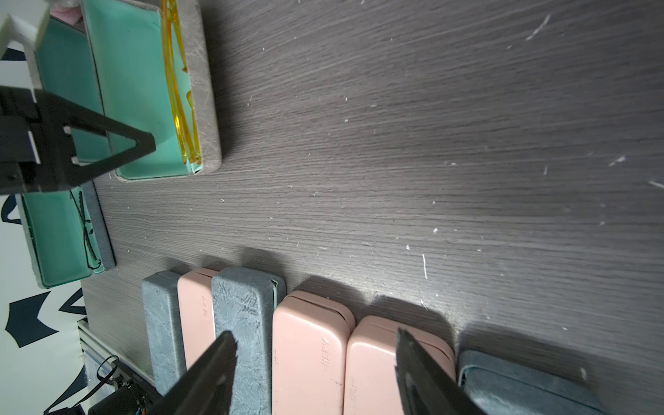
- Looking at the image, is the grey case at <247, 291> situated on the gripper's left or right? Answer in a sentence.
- In the photo, the grey case at <247, 291> is found to the left of the gripper.
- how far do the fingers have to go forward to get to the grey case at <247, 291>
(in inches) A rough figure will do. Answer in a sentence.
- Only counting the approach direction, the grey case at <247, 291> is forward of the fingertip plane by 4 inches.
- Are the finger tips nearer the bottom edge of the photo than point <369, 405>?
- No.
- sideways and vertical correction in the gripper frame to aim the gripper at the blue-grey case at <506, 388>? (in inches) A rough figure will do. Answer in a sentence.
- The in-plane displacement from the gripper axis to the blue-grey case at <506, 388> amounts to 4 inches to the right and 2 inches down.
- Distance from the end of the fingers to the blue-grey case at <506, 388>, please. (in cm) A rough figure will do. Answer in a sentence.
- Distance from the claw tips to the blue-grey case at <506, 388> is estimated at 12 centimeters.
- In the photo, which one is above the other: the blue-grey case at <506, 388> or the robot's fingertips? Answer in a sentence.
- The robot's fingertips appear above the blue-grey case at <506, 388> in the photo.
